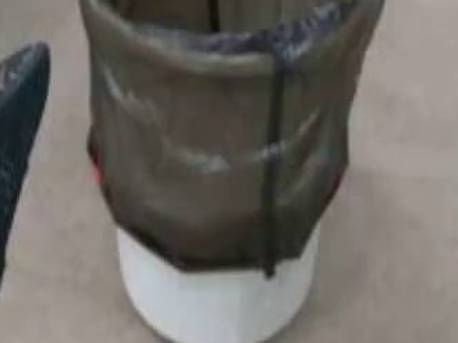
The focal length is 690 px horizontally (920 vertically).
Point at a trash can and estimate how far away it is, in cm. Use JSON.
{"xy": [222, 106], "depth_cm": 47.8}
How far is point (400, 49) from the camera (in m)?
1.001
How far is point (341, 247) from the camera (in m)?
0.706
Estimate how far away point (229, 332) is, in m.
0.572
